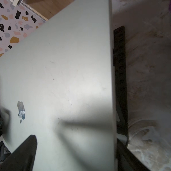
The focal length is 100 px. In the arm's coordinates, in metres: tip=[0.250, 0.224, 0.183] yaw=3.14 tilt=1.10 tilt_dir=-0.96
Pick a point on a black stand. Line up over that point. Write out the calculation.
Black stand: at (120, 59)
Going straight down, the gripper lands at: (72, 139)
Error right in the image ≈ 0.007 m
Error up in the image ≈ 0.152 m
Image right, in the arm's axes = (cos(yaw), sin(yaw)) = (cos(3.14), sin(3.14)) = (-1.000, 0.002)
Image up, in the arm's axes = (-sin(yaw), cos(yaw)) = (-0.002, -1.000)
Move = error right × image right + error up × image up = 0.007 × (-1.000, 0.002) + 0.152 × (-0.002, -1.000) = (-0.007, -0.152) m
Goal = tip + move = (0.250, 0.224) + (-0.007, -0.152) = (0.243, 0.072) m
Distance to move = √((-0.007)² + (-0.152)²) = 0.152 m
Already lined up (within 0.02 m)? 0.152 ≥ 0.02, so no
